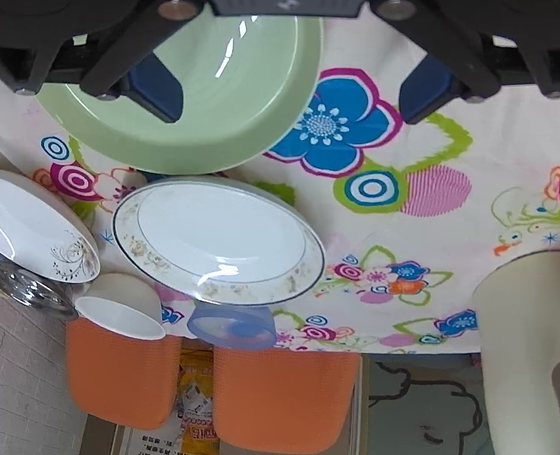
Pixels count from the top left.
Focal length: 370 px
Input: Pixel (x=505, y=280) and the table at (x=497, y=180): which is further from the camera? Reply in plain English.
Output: It's pixel (x=505, y=280).
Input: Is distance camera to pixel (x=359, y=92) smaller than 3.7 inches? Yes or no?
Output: No
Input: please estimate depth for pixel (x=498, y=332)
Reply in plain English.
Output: Maybe 12.0 inches.
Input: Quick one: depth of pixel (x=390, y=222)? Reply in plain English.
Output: Roughly 11.4 inches from the viewpoint.
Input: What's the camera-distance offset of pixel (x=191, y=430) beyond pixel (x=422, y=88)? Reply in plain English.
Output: Estimated 42.9 inches.
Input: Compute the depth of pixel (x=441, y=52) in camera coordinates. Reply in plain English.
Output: It's roughly 2.7 inches from the lens.
